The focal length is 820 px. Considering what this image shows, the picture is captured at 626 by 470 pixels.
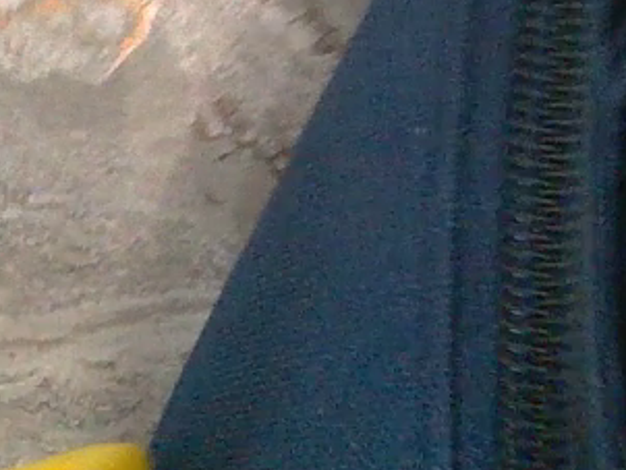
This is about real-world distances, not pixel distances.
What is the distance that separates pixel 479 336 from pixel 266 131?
0.185ft

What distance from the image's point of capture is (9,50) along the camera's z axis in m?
0.11

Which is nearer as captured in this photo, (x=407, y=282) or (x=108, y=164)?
(x=407, y=282)

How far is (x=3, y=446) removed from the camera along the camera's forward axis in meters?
0.12

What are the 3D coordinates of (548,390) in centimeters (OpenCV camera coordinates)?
(2.3, 1.5, 7.8)

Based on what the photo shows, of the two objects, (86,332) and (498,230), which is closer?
(498,230)

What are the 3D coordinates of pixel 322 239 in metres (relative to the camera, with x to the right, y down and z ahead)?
(0.001, 0.000, 0.093)

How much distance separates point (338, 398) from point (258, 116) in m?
0.05

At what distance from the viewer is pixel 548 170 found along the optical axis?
0.08 meters

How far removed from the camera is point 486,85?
84mm

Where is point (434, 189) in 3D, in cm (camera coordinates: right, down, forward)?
(1.3, -0.5, 8.5)

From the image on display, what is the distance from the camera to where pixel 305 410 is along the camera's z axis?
8.9 cm

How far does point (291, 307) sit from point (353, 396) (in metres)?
0.01

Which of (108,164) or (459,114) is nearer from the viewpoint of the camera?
(459,114)

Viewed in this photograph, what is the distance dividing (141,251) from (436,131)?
5.3 cm

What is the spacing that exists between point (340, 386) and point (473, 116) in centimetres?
3.2

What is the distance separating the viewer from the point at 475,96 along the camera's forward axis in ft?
0.28

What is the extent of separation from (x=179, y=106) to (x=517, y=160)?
56mm

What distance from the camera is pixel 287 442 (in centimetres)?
9.0

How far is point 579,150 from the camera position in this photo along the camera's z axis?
0.268 feet

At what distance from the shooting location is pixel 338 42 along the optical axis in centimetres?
12.7
